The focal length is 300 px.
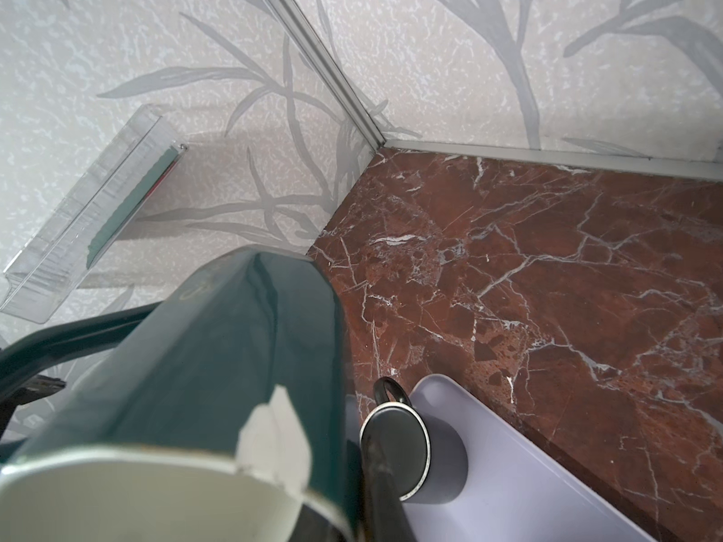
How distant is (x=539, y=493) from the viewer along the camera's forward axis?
29.3cm

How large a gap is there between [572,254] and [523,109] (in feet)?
0.728

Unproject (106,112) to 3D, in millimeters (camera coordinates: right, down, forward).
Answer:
(-427, -248, 491)

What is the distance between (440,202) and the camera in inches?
21.52

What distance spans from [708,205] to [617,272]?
0.326ft

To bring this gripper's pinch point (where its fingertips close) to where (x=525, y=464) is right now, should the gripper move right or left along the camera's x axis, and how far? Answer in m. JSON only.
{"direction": "right", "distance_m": 0.166}

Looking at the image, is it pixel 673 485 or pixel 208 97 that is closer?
pixel 673 485

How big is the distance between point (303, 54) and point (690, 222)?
2.191 feet

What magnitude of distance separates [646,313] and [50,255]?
81.1 centimetres

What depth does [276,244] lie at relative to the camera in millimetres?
743

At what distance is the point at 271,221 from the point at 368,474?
69.6cm

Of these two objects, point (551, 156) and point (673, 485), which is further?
point (551, 156)

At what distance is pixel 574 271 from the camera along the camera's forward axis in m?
0.370

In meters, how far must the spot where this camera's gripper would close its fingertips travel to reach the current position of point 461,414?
0.312

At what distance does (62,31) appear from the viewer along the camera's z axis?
436 mm

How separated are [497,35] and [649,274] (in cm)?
31.6

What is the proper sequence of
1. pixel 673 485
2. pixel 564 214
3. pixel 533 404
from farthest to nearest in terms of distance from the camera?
pixel 564 214 → pixel 533 404 → pixel 673 485

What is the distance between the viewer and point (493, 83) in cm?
45.8

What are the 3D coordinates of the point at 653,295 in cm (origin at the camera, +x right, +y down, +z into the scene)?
(29.1, 2.3, 31.8)

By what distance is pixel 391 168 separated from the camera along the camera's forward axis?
26.90 inches

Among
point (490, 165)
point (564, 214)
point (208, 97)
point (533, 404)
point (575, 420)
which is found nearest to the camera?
point (575, 420)

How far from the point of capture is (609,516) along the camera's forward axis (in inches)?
10.30

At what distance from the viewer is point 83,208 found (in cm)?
48.0

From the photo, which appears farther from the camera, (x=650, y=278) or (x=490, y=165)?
(x=490, y=165)

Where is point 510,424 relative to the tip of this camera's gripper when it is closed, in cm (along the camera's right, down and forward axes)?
(16.3, 10.4, 24.0)

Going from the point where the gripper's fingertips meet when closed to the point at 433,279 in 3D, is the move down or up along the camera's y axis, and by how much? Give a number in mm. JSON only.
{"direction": "up", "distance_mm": 39}

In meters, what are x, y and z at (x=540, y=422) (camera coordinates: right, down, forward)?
(0.184, 0.146, 0.321)
